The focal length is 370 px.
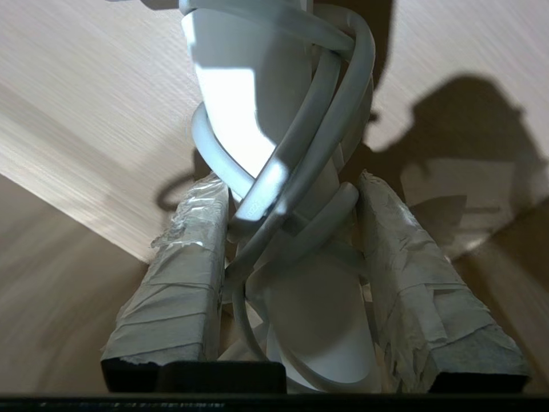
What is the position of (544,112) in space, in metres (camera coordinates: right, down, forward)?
(0.119, -0.041, 0.165)

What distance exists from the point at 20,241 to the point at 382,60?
18.8 centimetres

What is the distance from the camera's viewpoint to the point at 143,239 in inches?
8.27

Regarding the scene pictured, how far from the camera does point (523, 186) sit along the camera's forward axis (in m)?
0.185

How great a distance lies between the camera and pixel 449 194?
7.42 inches

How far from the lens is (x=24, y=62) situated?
6.30 inches

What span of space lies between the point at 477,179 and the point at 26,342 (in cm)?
21.8

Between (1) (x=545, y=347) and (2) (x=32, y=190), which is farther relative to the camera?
(2) (x=32, y=190)

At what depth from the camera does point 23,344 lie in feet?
0.476

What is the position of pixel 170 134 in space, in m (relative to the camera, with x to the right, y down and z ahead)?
(-0.051, -0.035, 0.177)

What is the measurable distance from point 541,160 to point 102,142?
21.3 centimetres

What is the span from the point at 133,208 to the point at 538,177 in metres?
0.208

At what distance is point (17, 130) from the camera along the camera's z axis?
0.579ft

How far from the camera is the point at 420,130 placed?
6.73 inches

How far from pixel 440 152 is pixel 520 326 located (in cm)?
8.6

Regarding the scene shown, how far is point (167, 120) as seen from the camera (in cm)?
17.4

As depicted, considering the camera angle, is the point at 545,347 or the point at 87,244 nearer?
the point at 545,347

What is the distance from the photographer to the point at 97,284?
0.187 m

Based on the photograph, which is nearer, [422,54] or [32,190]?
[422,54]

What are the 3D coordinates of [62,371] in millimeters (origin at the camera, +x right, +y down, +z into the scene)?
(-89, 69, 148)

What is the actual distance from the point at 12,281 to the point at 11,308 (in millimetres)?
13
